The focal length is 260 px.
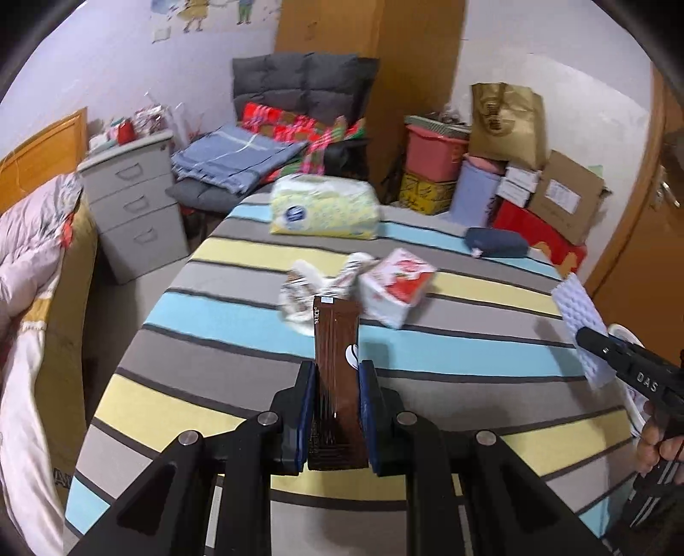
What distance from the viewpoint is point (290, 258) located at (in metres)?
0.287

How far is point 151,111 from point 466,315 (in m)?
1.378

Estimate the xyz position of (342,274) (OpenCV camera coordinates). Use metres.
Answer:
(0.002, -0.019, 0.210)

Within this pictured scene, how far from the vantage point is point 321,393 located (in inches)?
3.97

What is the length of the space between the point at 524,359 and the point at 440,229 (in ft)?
0.797

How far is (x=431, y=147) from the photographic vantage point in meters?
0.839

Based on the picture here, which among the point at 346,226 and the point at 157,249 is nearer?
the point at 346,226

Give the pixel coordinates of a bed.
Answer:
(30, 300)

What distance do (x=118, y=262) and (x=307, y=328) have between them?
109.1cm

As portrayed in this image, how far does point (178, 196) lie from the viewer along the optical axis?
0.556m

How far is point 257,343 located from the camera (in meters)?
0.201

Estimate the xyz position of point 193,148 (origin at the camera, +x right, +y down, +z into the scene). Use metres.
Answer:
(-0.432, -0.448, 0.598)

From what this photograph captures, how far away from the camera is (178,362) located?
6.91 inches

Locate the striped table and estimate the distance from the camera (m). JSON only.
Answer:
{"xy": [214, 377], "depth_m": 0.173}

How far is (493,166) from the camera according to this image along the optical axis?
77.5 centimetres

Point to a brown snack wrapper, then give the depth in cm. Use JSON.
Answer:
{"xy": [336, 342], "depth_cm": 11.2}

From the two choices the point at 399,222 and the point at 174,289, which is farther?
the point at 399,222

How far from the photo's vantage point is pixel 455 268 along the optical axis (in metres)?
0.316

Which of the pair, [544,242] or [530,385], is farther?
[544,242]

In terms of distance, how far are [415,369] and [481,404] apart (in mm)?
66
